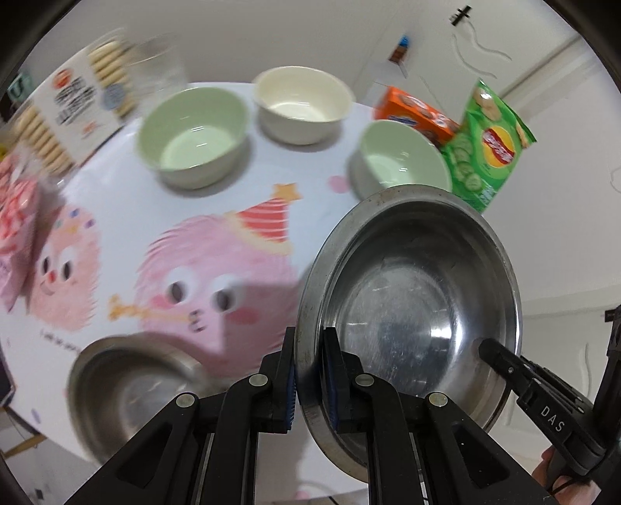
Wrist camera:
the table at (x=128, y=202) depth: 19.7 cm
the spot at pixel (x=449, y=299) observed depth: 16.8 cm
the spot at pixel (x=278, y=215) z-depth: 23.6 cm
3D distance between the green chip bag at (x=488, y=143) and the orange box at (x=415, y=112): 11.1 cm
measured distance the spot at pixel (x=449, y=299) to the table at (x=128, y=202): 32.8 cm
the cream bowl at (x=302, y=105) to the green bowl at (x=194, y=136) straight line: 15.1 cm
